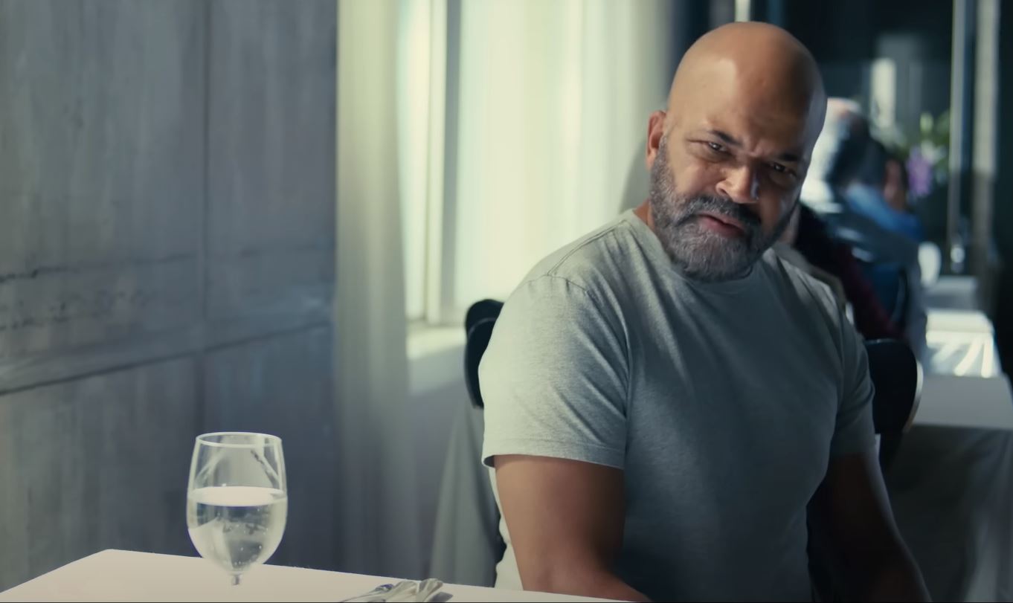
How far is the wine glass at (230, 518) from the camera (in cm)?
181.8
